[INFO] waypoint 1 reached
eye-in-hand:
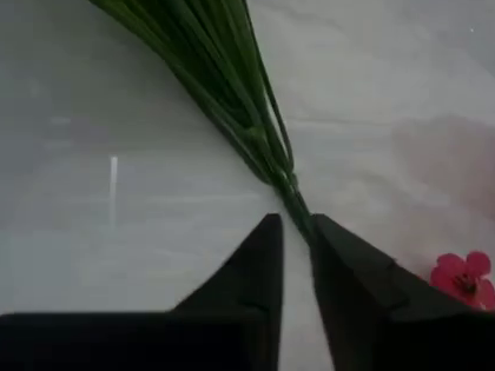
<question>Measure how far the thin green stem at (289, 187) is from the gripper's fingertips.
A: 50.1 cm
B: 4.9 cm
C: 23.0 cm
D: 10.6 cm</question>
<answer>B</answer>
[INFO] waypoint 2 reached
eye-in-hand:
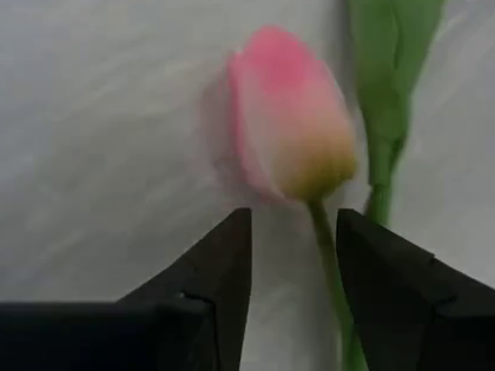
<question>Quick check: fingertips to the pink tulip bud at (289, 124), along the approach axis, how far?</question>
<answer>0.7 cm</answer>
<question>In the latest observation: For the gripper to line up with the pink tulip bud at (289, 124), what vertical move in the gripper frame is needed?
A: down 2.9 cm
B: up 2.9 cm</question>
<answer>B</answer>
